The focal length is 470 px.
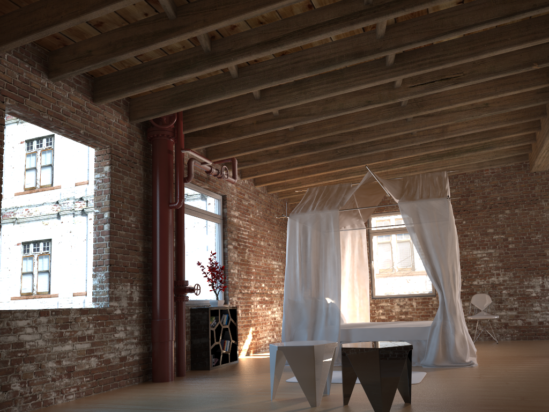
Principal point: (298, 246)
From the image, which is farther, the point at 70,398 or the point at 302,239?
the point at 302,239

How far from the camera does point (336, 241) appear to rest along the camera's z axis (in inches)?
256

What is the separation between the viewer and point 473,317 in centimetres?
851

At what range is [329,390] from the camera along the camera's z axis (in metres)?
4.27

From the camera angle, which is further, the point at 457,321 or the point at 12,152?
the point at 12,152

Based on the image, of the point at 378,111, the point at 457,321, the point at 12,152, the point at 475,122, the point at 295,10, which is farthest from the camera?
the point at 12,152

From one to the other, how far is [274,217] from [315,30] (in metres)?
5.69

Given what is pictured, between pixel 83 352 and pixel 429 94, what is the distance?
482 cm

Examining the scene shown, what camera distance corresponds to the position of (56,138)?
65.6 feet

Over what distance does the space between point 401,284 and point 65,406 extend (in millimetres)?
6921

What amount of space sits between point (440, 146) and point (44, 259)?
57.3ft

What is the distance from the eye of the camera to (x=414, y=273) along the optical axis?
966cm

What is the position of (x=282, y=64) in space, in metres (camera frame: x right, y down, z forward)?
(-0.17, -1.95, 5.05)

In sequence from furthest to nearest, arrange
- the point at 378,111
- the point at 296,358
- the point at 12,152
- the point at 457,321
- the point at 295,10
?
1. the point at 12,152
2. the point at 378,111
3. the point at 457,321
4. the point at 295,10
5. the point at 296,358

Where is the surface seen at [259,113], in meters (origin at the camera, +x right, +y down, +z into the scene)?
(-0.48, -1.63, 5.79)

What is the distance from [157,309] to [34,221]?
56.7 feet

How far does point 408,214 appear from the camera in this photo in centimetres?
622

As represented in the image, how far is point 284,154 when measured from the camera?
7520 millimetres

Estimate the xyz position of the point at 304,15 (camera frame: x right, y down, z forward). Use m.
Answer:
(0.05, -2.13, 4.36)

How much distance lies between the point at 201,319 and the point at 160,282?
1.10 m

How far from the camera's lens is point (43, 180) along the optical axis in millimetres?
19993

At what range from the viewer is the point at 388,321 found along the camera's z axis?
31.6 feet
